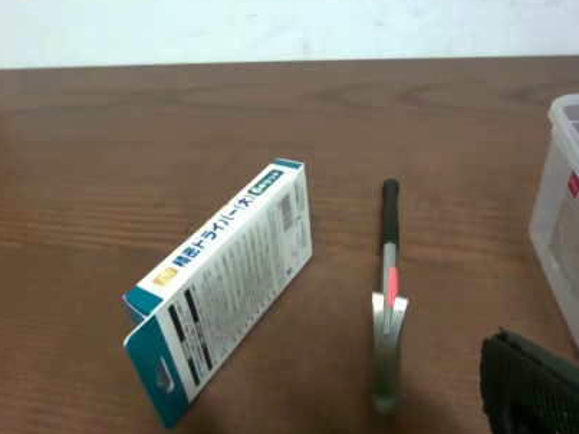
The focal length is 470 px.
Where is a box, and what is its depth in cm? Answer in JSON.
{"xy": [198, 301], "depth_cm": 23.0}
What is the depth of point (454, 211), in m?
0.35
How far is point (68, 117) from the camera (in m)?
0.54
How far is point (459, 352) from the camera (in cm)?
26.2
